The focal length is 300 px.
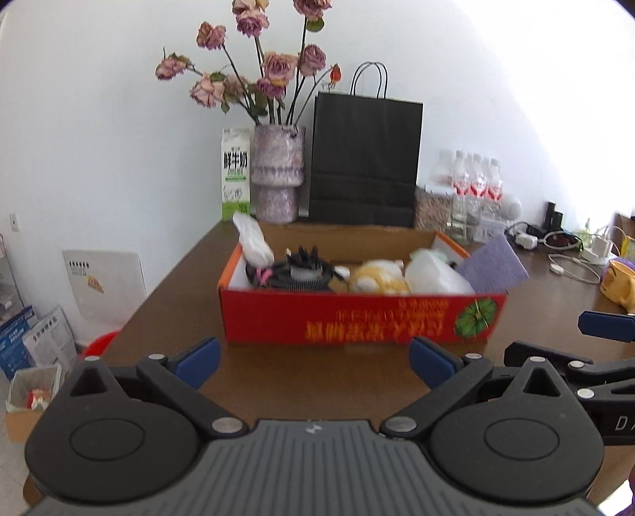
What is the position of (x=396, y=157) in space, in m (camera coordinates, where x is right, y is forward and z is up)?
(0.192, 0.649, 0.253)

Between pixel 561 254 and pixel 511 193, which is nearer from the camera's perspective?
pixel 561 254

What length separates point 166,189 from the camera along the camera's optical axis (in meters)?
0.793

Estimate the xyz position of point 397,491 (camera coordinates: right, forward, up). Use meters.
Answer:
(0.014, 0.039, -0.039)

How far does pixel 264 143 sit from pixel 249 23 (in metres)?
0.291

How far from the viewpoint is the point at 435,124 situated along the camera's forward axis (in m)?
0.710

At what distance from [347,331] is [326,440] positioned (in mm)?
251

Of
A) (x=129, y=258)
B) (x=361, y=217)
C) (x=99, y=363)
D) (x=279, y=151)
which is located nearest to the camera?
(x=99, y=363)

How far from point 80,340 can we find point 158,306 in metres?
1.204

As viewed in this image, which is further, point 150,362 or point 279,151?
point 279,151

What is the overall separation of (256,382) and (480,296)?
25.1cm

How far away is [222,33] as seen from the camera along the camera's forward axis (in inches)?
18.07

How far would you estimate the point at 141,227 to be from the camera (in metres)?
0.843

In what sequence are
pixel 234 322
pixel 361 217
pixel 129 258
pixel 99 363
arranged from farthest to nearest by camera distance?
pixel 129 258, pixel 361 217, pixel 234 322, pixel 99 363

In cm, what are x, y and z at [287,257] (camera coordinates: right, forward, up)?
(-3.3, 35.1, 1.0)

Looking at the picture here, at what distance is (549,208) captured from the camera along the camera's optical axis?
774mm

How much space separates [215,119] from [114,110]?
0.368 metres

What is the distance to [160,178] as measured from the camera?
77.9 centimetres

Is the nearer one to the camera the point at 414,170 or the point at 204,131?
the point at 414,170

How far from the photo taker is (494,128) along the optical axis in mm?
698

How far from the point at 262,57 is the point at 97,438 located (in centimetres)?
65.8

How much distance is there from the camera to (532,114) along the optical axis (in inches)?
26.17

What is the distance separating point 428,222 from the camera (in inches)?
28.26
